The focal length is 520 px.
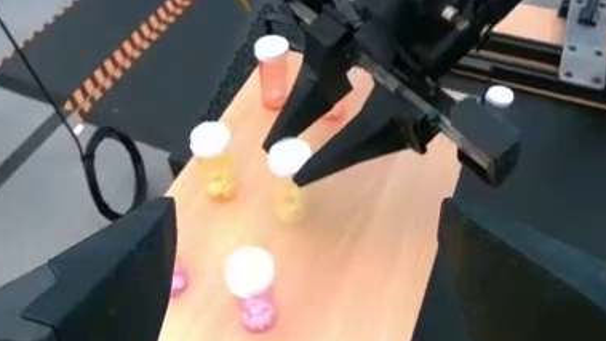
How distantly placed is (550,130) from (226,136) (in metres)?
0.431

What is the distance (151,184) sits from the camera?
1.621m

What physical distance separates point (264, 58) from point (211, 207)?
0.393 ft

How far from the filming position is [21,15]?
226.1 centimetres

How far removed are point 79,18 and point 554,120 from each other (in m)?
2.156

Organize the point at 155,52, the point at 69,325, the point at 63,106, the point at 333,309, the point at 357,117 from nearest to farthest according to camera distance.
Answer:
the point at 69,325 < the point at 357,117 < the point at 333,309 < the point at 63,106 < the point at 155,52

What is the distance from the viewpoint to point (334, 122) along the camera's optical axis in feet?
1.412

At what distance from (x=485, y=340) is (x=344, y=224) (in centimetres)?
27.2

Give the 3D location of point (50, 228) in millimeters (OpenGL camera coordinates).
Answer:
(-785, -179, -1559)

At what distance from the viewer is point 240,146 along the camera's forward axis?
411 millimetres

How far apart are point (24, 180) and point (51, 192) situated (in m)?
0.127

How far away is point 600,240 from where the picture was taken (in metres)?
0.521

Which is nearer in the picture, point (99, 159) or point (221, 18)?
point (99, 159)

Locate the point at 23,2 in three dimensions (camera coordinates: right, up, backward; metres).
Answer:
(-1.342, 0.804, -2.329)

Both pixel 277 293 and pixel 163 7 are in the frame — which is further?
pixel 163 7

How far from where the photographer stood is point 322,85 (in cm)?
31.5

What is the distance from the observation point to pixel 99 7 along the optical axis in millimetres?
2270

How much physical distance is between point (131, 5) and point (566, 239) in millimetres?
2189

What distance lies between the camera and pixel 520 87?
65.3 cm

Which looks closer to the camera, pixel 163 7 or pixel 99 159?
pixel 99 159

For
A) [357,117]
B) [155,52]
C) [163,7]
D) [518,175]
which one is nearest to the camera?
[357,117]

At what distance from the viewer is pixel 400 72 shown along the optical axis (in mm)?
297

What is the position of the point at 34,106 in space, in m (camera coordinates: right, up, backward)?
(-1.036, 0.246, -1.903)
